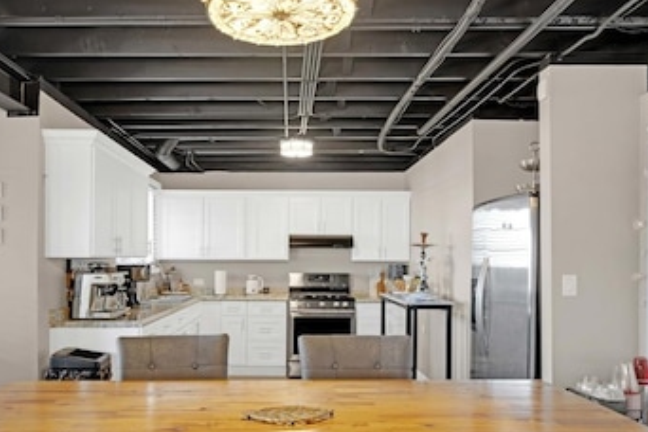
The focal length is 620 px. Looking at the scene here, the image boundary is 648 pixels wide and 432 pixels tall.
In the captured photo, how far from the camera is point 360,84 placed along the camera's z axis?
4793 millimetres

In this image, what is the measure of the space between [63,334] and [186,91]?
6.53 ft

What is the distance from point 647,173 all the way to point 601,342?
989 millimetres

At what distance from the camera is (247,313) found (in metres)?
6.90

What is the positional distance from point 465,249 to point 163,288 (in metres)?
3.66

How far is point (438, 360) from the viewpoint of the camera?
19.5 ft

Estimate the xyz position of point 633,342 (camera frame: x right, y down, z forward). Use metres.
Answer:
(1.79, 0.74, 3.65)

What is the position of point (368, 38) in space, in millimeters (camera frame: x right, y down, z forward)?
(260, -1062, 3864)

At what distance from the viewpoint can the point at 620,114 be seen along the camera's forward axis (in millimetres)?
3767

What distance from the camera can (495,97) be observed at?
4973 mm

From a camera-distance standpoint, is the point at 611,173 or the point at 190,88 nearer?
the point at 611,173

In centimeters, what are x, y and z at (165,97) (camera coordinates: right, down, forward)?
(-120, -88, 465)

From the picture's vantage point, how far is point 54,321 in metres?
3.98

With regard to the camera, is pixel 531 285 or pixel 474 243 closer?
pixel 531 285

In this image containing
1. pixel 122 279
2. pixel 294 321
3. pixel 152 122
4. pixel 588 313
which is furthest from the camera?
pixel 294 321

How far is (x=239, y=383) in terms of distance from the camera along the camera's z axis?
7.47ft

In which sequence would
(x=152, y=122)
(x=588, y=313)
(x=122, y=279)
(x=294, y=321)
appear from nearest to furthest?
(x=588, y=313) → (x=122, y=279) → (x=152, y=122) → (x=294, y=321)

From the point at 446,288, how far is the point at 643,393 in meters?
2.68

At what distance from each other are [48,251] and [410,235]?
444cm

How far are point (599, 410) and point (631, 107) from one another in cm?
237

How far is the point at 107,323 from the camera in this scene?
4070mm

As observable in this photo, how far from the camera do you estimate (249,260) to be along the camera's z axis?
749 cm

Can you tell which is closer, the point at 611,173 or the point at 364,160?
the point at 611,173
